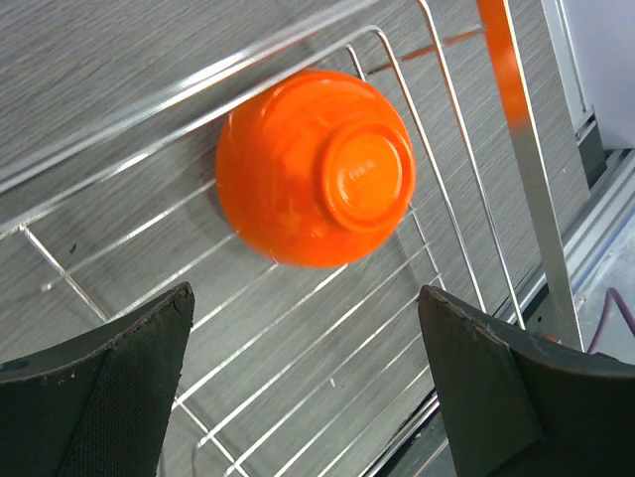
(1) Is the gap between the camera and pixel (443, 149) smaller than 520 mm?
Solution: Yep.
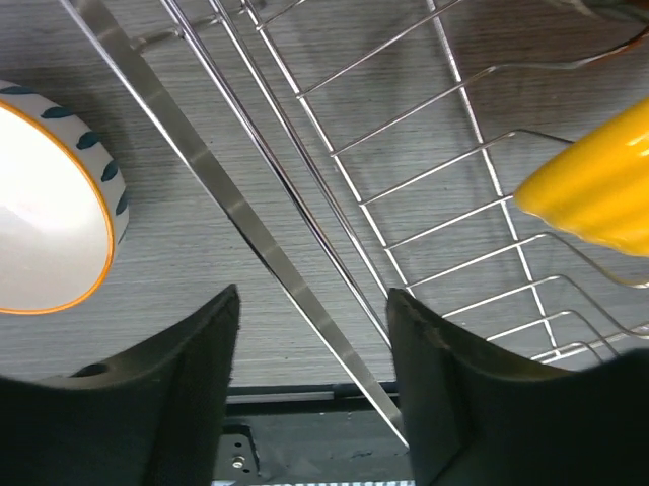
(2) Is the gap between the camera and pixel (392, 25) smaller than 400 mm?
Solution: Yep.
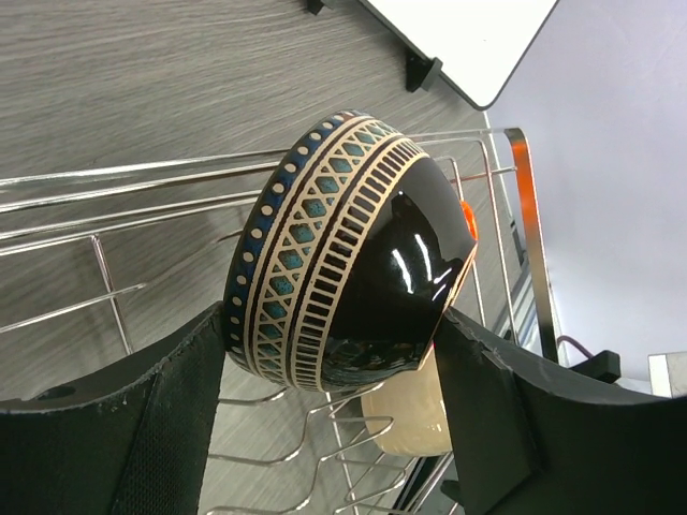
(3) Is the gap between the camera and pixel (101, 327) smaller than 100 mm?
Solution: Nope.
